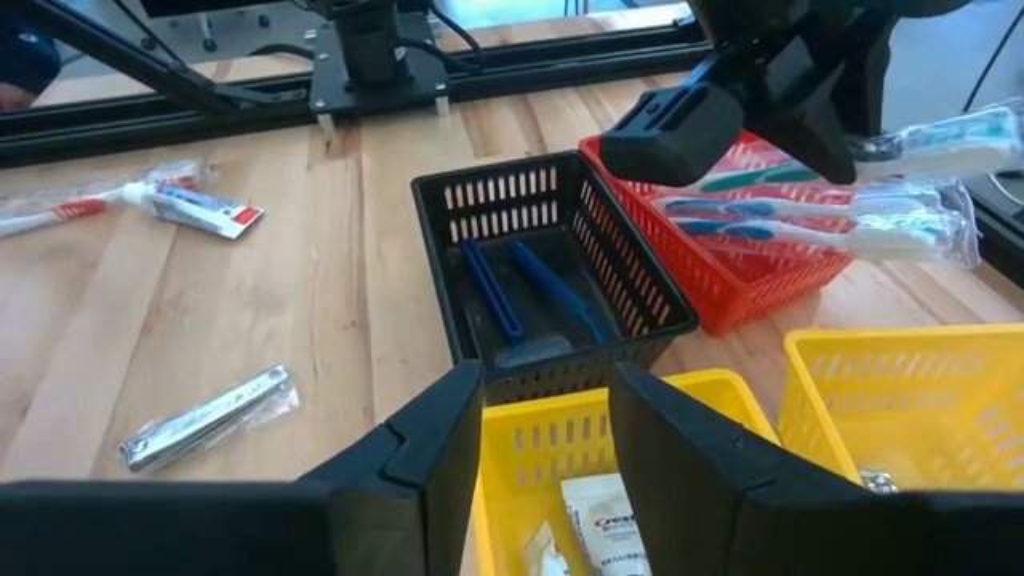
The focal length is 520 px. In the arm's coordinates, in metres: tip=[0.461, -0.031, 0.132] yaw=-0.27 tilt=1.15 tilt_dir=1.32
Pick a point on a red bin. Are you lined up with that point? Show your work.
Red bin: pixel (752, 240)
Where the gripper would land if lowered straight down: (552, 559)
Error right in the picture ≈ 0.121 m
Error up in the picture ≈ 0.160 m
Picture right, in the arm's axes = (cos(yaw), sin(yaw)) = (cos(-0.27), sin(-0.27)) = (0.964, -0.267)
Picture up, in the arm's axes = (-sin(yaw), cos(yaw)) = (0.267, 0.964)
Move = error right · picture right + error up · picture up = 0.121 · (0.964, -0.267) + 0.160 · (0.267, 0.964) = (0.159, 0.122) m
Goal = tip + move = (0.461, -0.031) + (0.159, 0.122) = (0.620, 0.091) m
Distance to move = √(0.159² + 0.122²) = 0.200 m
Lined up (within 0.02 m)? 0.200 ≥ 0.02, so no
